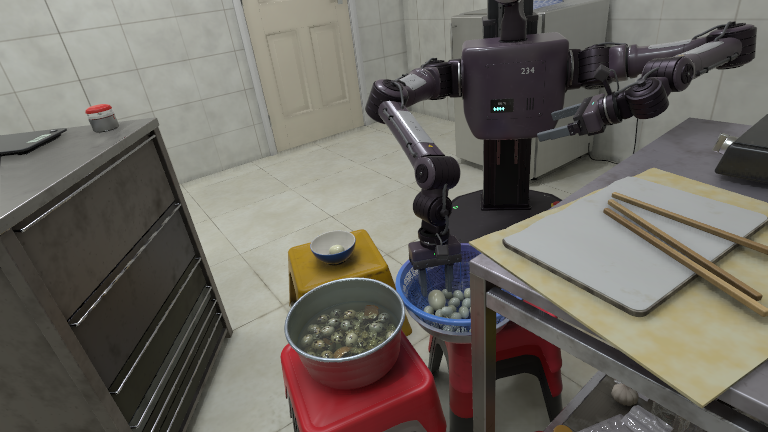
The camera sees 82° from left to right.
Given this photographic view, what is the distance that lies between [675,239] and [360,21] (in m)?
3.21

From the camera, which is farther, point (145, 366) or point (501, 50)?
point (501, 50)

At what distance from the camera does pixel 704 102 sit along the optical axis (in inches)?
80.73

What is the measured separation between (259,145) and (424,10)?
62.86 inches

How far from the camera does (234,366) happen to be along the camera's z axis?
1.46m

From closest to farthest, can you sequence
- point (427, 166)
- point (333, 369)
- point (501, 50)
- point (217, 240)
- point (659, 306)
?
1. point (659, 306)
2. point (333, 369)
3. point (427, 166)
4. point (501, 50)
5. point (217, 240)

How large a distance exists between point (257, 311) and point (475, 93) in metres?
1.12

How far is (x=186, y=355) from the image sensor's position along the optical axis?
4.213 feet

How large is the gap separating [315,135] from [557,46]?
2467mm

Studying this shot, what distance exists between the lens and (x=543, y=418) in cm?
117.1

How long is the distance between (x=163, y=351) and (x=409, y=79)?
976mm

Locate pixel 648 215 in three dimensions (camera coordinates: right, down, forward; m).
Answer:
(0.375, -0.001, 0.626)

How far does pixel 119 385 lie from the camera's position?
3.222 ft

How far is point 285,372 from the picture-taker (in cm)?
90.4

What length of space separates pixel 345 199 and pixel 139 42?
1522 mm

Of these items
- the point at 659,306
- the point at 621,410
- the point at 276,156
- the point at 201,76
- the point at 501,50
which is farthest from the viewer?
the point at 276,156

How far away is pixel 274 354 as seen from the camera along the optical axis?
148.7 cm

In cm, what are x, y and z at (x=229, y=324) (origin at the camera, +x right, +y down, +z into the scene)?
(-55.3, 38.8, 157.9)

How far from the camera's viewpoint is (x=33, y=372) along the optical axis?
0.87 meters

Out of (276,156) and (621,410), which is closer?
(621,410)

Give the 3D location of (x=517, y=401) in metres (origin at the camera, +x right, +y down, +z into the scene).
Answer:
(0.371, 0.515, 1.225)

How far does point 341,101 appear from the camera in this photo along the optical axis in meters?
3.47

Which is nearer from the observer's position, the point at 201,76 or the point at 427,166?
the point at 427,166
